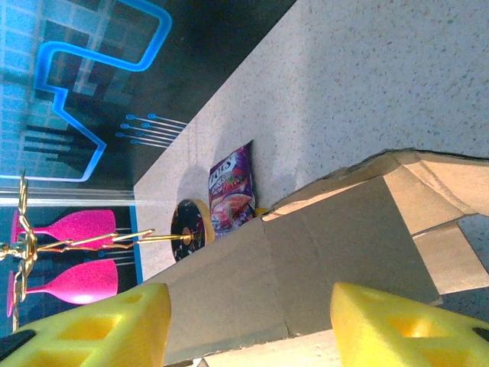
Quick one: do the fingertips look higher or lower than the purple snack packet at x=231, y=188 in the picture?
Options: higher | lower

lower

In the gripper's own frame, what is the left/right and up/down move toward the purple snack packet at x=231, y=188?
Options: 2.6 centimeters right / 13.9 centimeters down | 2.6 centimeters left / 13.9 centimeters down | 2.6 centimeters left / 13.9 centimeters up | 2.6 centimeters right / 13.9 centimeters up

2.6 centimeters left / 13.9 centimeters down

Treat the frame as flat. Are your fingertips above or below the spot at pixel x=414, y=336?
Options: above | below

above

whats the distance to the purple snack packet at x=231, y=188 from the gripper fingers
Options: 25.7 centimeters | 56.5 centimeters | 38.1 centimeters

38.1 centimeters

